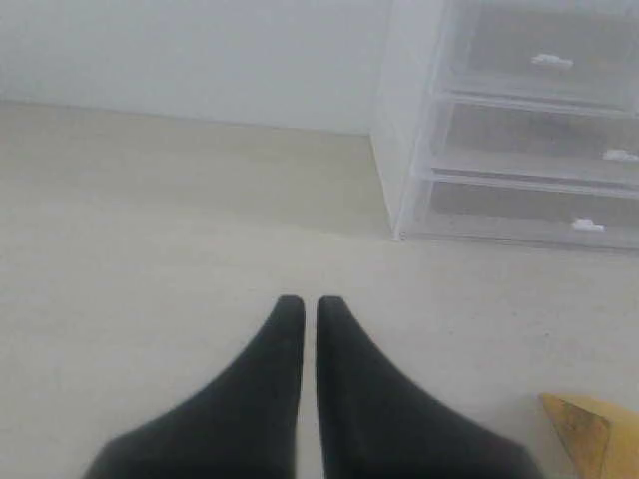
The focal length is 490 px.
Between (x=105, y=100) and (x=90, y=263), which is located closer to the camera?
(x=90, y=263)

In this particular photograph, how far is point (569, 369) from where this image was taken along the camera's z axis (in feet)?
1.19

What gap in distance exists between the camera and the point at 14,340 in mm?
339

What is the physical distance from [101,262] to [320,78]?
0.37 meters

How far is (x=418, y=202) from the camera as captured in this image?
1.522 feet

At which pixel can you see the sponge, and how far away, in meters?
[592,434], 0.295 meters

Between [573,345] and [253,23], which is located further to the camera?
[253,23]

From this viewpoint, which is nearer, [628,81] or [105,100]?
[628,81]

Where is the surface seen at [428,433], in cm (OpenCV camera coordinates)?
(1.4, 2.6, 6.0)

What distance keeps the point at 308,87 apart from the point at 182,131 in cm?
17.5

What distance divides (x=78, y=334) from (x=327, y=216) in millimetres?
253

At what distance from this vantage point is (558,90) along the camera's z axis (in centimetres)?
41.2

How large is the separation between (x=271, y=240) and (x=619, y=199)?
0.33 metres

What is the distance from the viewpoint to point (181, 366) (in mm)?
332

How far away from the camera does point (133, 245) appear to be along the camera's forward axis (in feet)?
1.43

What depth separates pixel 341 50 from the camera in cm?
62.5

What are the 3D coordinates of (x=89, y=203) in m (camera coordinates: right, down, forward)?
(-0.224, -0.014, 0.486)

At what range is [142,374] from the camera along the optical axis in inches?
12.78
